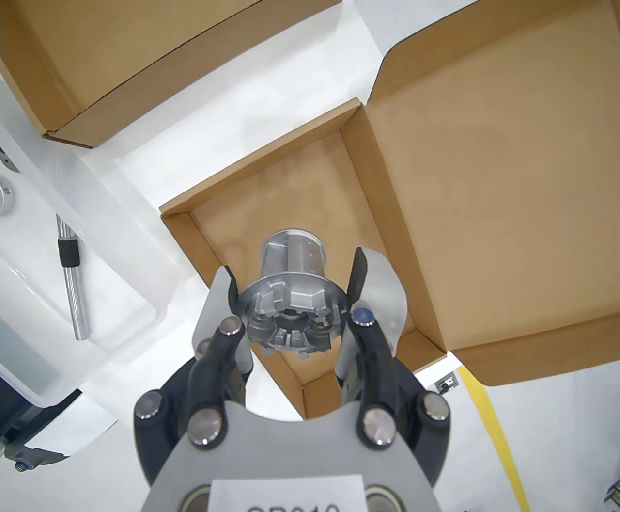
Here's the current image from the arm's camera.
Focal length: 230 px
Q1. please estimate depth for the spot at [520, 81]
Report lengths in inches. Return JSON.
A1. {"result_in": 6.0}

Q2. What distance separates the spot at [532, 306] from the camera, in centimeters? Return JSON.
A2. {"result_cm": 23.2}

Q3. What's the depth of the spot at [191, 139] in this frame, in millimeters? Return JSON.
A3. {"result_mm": 259}

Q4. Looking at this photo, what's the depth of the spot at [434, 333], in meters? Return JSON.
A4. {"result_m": 0.289}

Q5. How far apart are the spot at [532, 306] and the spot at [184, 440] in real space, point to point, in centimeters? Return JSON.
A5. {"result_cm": 32.8}

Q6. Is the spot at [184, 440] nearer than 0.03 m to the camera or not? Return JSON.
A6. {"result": false}

